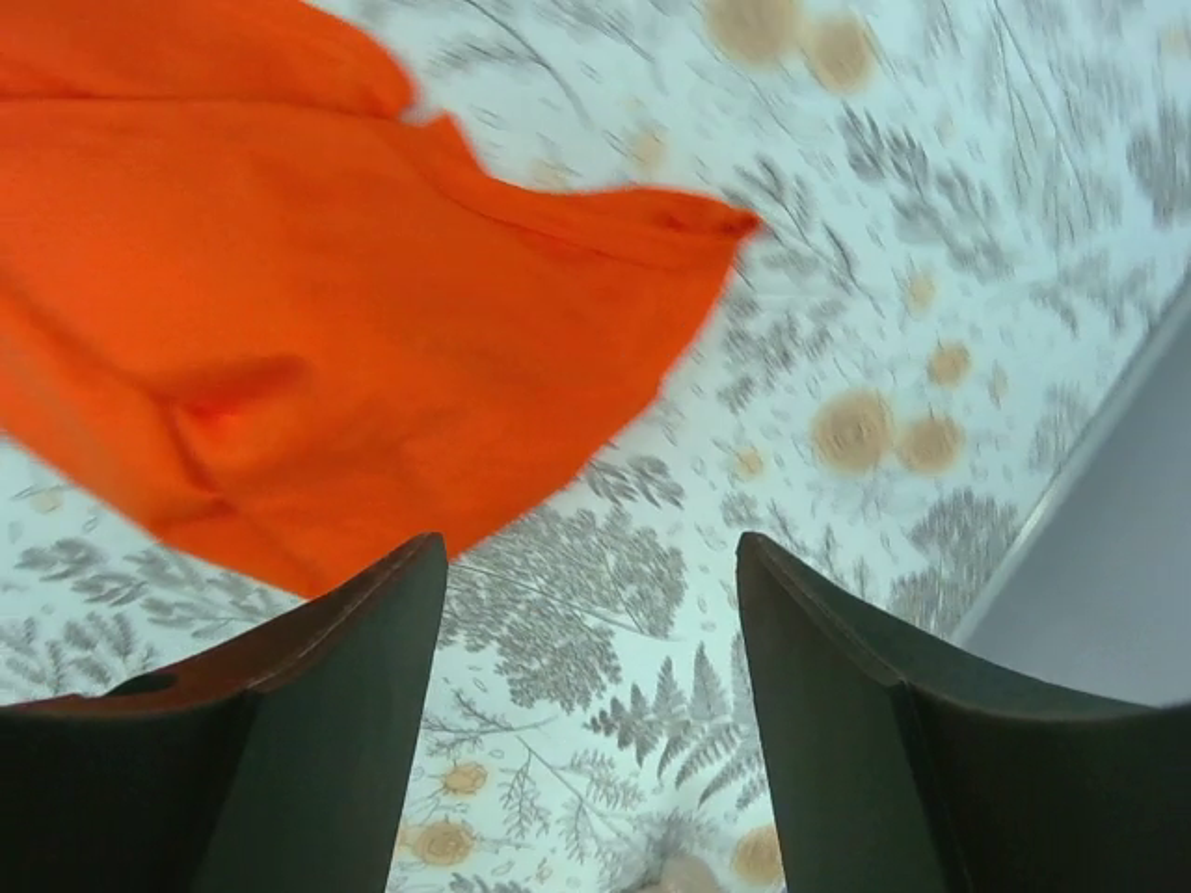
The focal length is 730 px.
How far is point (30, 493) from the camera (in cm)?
29.0
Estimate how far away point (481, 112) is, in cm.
28.0
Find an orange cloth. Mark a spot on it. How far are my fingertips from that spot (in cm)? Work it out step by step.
Where the fingertips would meet: pixel (589, 548), depth: about 14.9 cm
Orange cloth: pixel (307, 343), depth: about 27.1 cm
Forward = object depth - fingertip depth = 27.1 - 14.9 = 12.2 cm
Right of the fingertips: about -10.6 cm
Down from the fingertips: about -6.1 cm
Distance = sqrt(forward^2 + right^2 + down^2) = sqrt(12.2^2 + (-10.6)^2 + (-6.1)^2) = 17.3 cm
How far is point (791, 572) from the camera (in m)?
0.12
